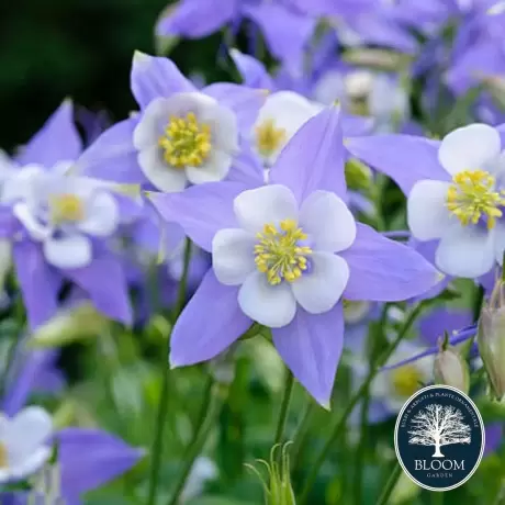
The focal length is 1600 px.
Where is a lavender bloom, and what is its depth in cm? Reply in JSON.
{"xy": [295, 272], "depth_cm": 35.9}
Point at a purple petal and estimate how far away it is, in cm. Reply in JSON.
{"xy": [313, 349], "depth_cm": 34.9}
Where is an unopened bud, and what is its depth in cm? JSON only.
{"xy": [70, 326], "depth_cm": 49.4}
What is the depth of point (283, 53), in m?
0.502
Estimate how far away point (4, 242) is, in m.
0.444
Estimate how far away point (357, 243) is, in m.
0.353
